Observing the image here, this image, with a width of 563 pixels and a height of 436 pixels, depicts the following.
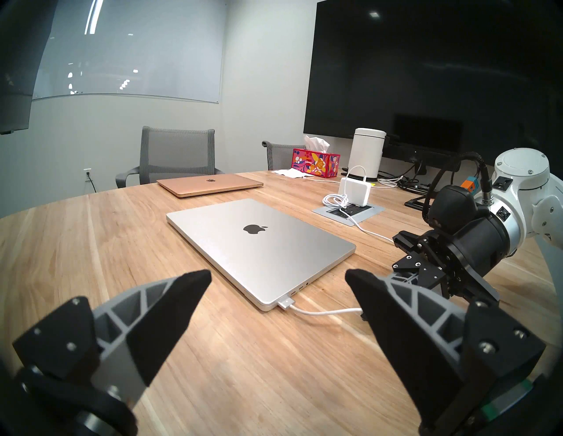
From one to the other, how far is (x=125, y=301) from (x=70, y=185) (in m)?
2.44

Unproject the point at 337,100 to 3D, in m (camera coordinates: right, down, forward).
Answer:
(0.358, -0.728, 1.283)

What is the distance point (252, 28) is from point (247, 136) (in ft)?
3.42

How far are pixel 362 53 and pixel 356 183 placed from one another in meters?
0.98

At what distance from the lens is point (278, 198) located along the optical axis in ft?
2.14

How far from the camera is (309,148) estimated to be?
1.12 meters

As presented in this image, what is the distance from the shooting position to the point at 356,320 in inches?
9.42

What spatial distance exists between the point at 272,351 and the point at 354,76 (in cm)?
143.2

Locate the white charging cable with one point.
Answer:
[323, 313]

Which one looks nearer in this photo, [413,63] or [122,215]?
[122,215]

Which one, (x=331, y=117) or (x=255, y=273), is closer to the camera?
(x=255, y=273)

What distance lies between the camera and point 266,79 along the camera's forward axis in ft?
5.92

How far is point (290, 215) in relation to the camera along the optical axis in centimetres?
52.8

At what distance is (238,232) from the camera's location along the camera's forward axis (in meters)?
0.38

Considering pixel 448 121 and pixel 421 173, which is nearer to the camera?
pixel 448 121

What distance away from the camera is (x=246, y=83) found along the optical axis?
1.99 metres

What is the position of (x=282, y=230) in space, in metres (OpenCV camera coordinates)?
(0.005, 0.026, 0.408)

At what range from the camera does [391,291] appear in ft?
0.26
